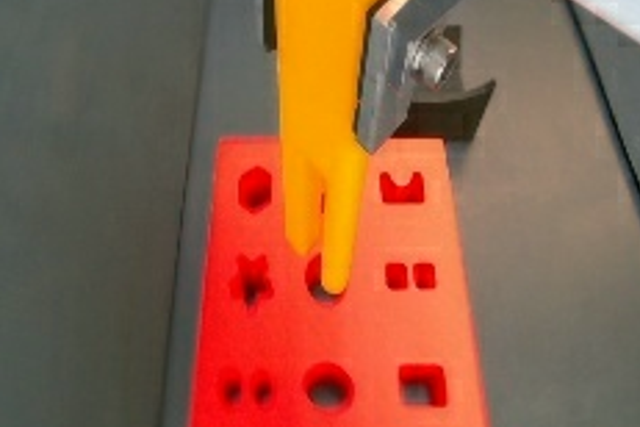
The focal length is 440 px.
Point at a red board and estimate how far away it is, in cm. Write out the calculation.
Location: (380, 381)
Endpoints: (203, 310), (469, 310)
Apparent size = 469 − 203 = 266 px
Real size ≈ 22.8 cm
Distance = focal length × real size / apparent size = 440 × 22.8 / 266 = 37.7 cm
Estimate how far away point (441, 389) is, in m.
0.35
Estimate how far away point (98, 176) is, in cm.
39.9
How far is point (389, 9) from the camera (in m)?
0.11
